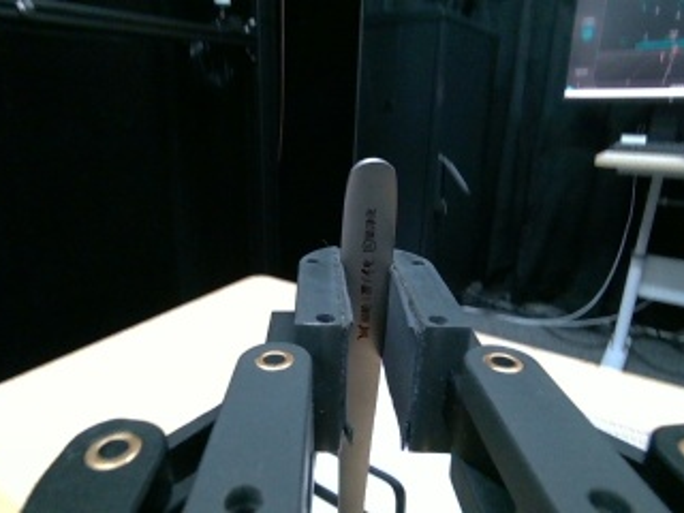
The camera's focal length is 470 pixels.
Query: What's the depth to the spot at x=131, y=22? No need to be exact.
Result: approximately 105 centimeters
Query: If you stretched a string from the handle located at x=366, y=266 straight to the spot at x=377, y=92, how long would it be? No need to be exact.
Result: approximately 154 centimeters
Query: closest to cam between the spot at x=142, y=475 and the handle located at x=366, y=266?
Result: the spot at x=142, y=475
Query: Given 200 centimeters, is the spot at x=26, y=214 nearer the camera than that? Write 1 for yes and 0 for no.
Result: 1
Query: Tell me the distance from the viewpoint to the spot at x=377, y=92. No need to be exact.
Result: approximately 154 centimeters
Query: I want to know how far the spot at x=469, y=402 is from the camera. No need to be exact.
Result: approximately 7 centimeters
